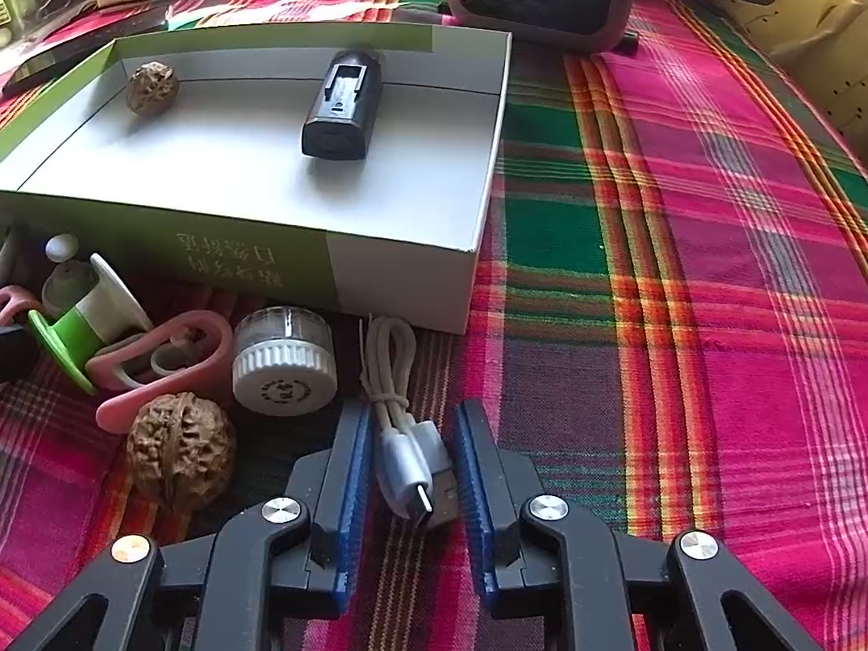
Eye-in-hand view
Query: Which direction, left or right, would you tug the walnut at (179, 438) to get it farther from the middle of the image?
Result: left
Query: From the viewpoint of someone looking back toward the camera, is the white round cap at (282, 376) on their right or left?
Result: right
